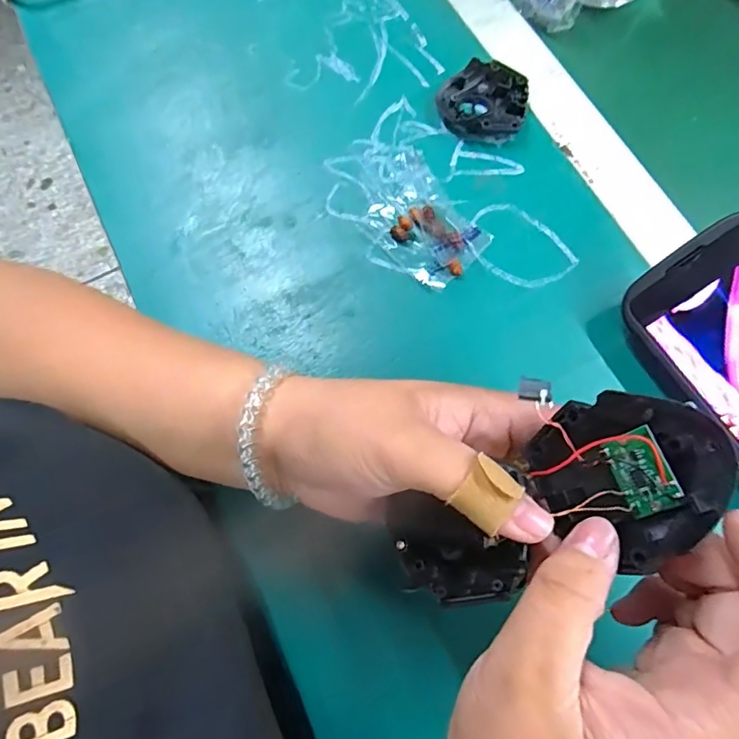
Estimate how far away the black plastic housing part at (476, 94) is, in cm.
35.1
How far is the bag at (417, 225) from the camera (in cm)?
33.4
